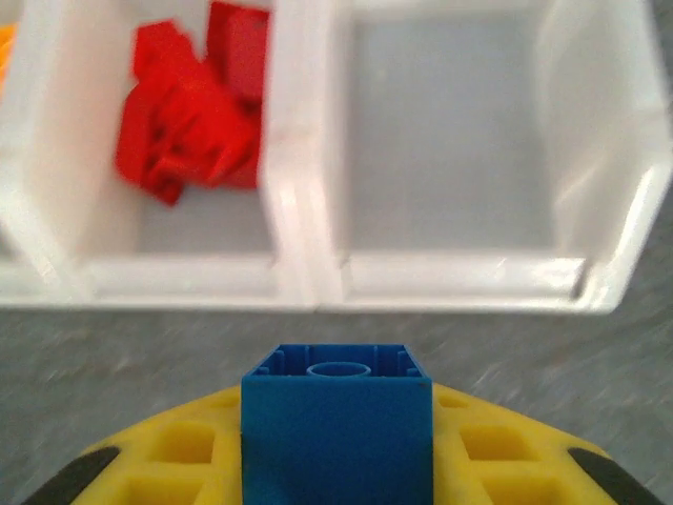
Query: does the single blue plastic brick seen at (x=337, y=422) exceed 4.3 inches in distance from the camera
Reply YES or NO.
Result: NO
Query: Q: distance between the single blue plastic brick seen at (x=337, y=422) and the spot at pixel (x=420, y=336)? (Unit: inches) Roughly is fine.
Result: Approx. 5 inches
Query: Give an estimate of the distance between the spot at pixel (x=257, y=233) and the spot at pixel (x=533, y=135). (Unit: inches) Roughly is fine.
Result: Approx. 6 inches
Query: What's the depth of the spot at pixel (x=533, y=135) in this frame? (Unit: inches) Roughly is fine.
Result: Approx. 8 inches
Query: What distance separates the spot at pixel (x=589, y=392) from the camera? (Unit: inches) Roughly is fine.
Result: Approx. 7 inches
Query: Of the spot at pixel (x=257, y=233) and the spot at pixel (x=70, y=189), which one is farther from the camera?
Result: The spot at pixel (x=257, y=233)
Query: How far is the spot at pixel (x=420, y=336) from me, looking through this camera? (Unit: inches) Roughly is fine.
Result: Approx. 8 inches
